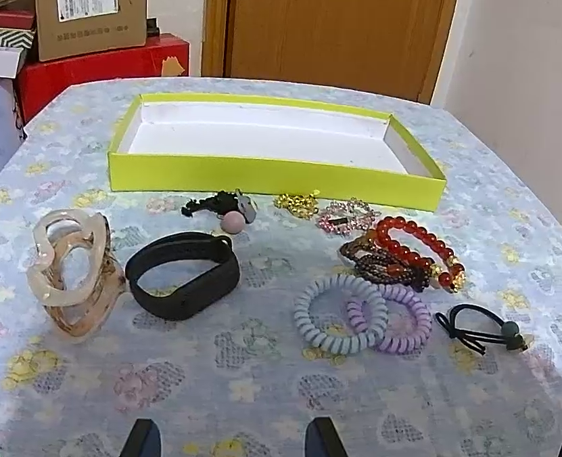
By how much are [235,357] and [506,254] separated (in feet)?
0.851

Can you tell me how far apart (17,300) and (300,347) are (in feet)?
0.545

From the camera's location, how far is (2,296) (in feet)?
0.674

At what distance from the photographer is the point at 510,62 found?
1.225 m

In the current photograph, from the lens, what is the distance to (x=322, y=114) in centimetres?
44.6

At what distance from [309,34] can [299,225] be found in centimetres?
102.8

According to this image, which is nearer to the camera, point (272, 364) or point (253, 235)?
point (272, 364)

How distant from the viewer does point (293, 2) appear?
106.2cm

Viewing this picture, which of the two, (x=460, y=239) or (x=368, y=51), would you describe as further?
(x=368, y=51)

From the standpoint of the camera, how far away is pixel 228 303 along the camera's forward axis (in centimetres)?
22.9

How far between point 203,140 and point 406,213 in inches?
7.85

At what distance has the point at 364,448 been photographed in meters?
0.167

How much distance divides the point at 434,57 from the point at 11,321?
62.22 inches

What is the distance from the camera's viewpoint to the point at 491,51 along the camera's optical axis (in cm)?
128.3

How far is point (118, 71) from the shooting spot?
845mm

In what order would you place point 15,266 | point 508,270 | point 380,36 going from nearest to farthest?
1. point 15,266
2. point 508,270
3. point 380,36

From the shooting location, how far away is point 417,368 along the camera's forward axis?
211 millimetres

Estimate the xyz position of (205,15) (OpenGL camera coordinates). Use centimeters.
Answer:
(-17.9, 58.5, -101.3)

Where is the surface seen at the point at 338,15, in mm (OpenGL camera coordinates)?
(187, 657, -1146)

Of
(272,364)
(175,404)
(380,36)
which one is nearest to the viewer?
(175,404)

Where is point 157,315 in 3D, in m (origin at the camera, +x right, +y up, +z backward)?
(-0.065, -0.045, -0.211)

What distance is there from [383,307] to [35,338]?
189 millimetres

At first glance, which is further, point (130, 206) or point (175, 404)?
point (130, 206)
